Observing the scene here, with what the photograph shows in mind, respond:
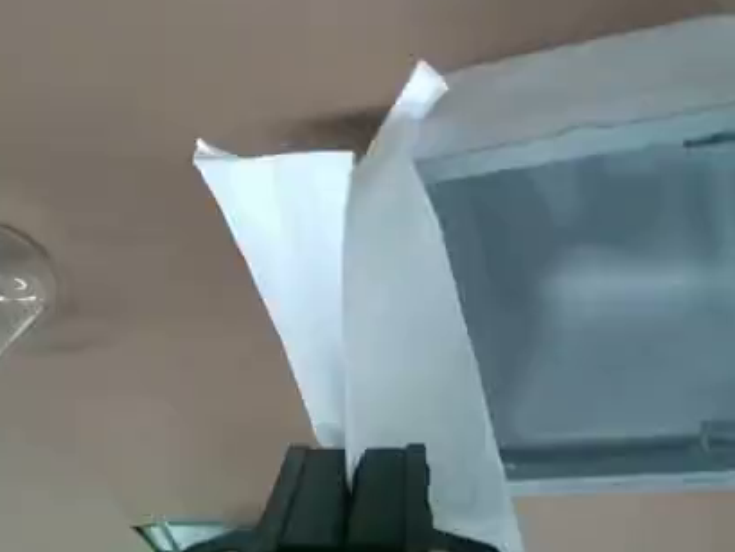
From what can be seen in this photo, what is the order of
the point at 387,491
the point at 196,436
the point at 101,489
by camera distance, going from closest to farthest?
1. the point at 387,491
2. the point at 196,436
3. the point at 101,489

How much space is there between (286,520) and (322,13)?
0.250 metres

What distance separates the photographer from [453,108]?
9.85 inches

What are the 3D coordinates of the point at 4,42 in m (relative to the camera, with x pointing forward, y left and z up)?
(0.357, 0.184, 0.119)

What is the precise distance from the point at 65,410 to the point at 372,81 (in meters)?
0.349

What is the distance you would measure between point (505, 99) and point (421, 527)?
170 millimetres

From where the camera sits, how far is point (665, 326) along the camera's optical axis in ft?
1.055

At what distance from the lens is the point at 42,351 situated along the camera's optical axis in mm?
484

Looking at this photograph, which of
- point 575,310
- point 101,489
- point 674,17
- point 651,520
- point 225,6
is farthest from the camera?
point 101,489

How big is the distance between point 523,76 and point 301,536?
20.6 cm

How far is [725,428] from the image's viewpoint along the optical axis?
0.261 meters

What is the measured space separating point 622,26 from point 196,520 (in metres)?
0.470

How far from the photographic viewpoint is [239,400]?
1.531ft

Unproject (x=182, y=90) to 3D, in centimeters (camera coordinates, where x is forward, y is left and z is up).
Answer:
(34.9, 9.2, 9.2)

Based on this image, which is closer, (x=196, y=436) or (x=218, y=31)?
(x=218, y=31)

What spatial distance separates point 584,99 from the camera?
0.217 metres

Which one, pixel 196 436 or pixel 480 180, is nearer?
pixel 480 180

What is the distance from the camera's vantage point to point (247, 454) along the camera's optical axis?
0.496m

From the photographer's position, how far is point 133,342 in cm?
45.9

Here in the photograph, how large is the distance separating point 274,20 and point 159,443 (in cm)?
32.5

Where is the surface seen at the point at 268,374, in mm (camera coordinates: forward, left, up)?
(447, 62, -63)

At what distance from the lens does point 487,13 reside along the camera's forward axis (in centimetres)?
29.4

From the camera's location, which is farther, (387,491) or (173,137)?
(173,137)
